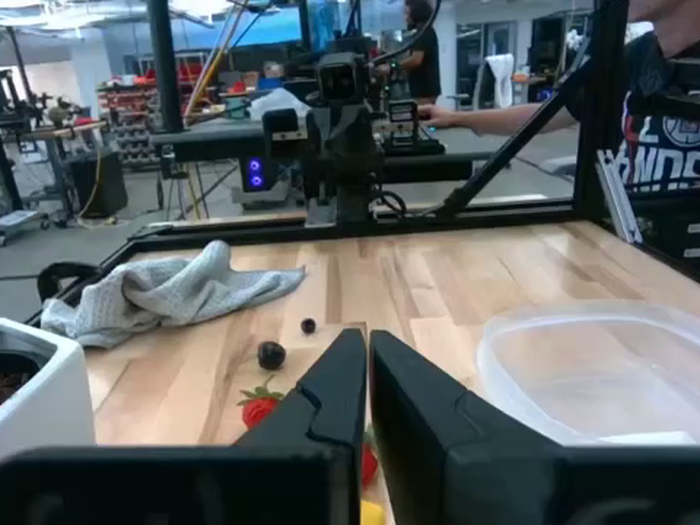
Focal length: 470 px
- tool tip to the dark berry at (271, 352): 335 millimetres
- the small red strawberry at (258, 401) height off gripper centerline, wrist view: down 173 millimetres
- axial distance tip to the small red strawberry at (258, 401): 218 millimetres
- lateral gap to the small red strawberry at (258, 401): left 62 millimetres
